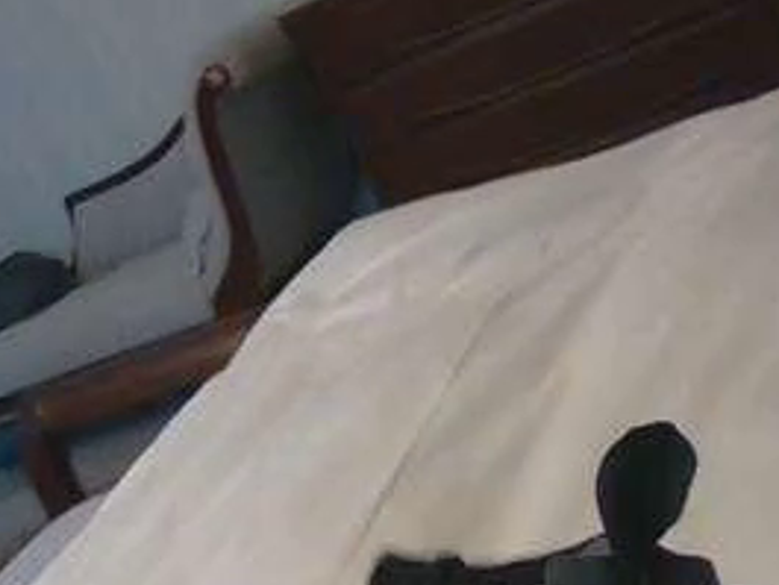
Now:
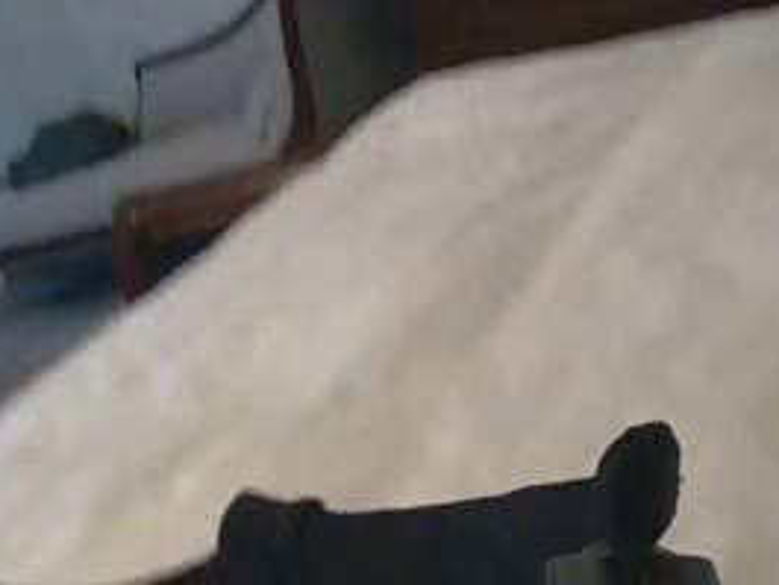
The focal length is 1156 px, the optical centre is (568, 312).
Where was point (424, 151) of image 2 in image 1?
[341, 347]
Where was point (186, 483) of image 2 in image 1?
out of view
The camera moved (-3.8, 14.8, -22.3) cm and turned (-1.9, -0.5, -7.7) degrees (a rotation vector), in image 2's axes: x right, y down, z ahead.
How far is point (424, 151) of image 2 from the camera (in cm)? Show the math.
In image 1: (341, 347)
Lens distortion: small
With the camera's turn undone = (341, 347) rotated by (1.9, 0.5, 7.7) degrees = (351, 279)
Disparity in y = 279 - 151 = 128 px
Pixels from centre = 279 - 312 = -33 px
Depth = (focal length * move down - pixels from centre * move ahead) / disparity = (1156 * 14.8 - (-33) * (-22.3)) / 128 = (17108.8 - 735.9) / 128 = 16372.9 / 128 = 127.9 cm
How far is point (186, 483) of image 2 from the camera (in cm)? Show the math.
In image 1: out of view, so can't triangulate
Estimated depth: about 66.9 cm
